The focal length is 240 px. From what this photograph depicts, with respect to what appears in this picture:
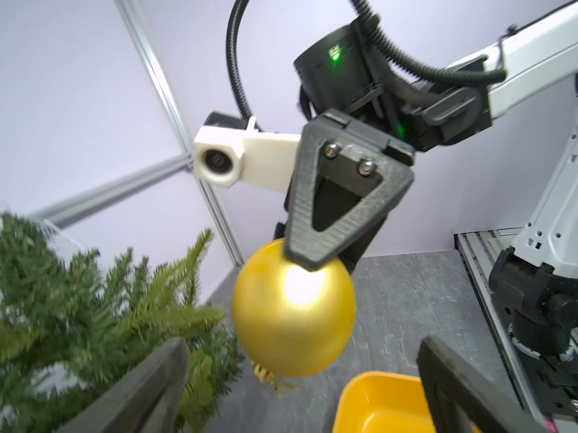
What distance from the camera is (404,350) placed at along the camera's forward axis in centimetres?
42.2

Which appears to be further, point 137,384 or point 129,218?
point 129,218

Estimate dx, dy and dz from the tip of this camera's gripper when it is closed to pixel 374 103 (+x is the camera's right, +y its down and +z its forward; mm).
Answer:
(60, -128, 83)

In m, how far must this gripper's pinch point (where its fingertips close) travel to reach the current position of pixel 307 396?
0.397

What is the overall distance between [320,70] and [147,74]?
29.88 inches

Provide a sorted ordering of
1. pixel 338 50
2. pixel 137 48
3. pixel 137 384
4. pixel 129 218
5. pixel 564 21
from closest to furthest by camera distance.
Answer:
pixel 137 384
pixel 338 50
pixel 564 21
pixel 129 218
pixel 137 48

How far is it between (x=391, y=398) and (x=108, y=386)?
33.8 cm

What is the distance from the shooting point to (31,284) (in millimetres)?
218

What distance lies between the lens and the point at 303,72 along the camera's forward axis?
0.179m

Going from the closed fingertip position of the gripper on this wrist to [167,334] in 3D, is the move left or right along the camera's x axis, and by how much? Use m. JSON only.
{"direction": "left", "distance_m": 0.130}

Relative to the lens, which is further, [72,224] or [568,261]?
[72,224]

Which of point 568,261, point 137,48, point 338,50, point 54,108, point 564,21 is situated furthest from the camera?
point 137,48

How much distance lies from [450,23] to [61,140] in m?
0.843

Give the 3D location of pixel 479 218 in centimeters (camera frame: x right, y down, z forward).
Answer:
(49.2, 0.5, 60.9)

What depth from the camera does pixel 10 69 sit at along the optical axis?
466mm

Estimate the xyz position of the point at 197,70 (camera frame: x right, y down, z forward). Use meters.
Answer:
(-0.265, -0.398, 0.710)

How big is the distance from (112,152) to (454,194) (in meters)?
0.863

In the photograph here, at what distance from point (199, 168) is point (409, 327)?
0.473 meters

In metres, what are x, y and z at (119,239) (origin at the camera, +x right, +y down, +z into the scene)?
(-0.411, 0.051, 0.610)

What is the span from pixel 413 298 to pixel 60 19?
3.124ft

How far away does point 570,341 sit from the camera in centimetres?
33.4

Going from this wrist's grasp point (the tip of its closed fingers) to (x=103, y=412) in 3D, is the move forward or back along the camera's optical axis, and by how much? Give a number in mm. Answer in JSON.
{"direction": "back", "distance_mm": 31}

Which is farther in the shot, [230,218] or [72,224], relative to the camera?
[230,218]

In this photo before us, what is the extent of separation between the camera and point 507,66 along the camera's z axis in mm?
194

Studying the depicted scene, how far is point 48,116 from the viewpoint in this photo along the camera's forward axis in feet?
1.670

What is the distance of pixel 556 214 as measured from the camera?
272 mm

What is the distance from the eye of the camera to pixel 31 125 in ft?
1.591
